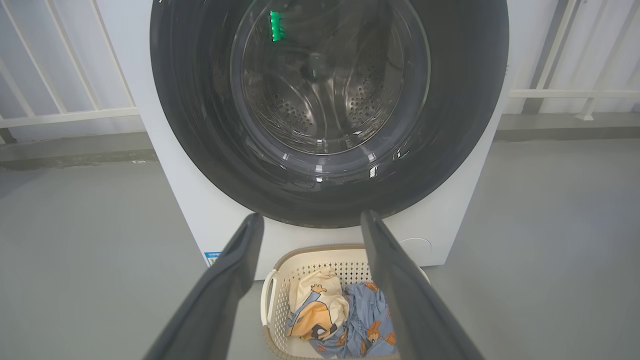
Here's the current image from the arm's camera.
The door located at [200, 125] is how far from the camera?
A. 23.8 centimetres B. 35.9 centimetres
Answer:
B
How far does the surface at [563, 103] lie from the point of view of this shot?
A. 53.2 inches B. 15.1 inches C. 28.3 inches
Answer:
A
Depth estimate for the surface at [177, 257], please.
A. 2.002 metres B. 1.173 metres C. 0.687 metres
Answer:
C
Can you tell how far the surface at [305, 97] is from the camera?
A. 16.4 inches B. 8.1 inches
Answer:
A
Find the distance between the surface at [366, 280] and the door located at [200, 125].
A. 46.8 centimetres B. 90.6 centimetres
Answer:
A
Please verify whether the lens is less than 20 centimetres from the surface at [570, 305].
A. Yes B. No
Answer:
B
